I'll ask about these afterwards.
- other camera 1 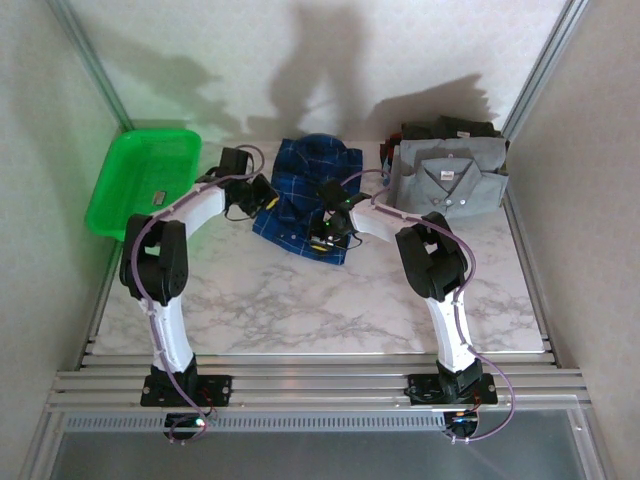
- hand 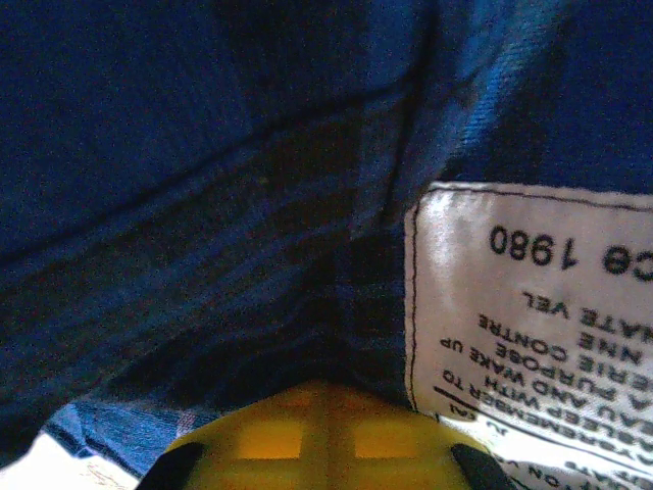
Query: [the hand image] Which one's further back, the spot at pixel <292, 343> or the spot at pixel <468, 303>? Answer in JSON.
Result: {"result": "spot at pixel <292, 343>"}
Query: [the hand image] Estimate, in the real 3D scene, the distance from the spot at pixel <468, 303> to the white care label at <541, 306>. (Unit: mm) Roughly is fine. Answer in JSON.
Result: {"result_mm": 10}
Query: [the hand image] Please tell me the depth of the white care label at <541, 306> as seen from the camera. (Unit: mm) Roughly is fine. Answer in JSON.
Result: {"result_mm": 56}
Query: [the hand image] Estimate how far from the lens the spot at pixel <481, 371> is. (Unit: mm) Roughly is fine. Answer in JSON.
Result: {"result_mm": 65}
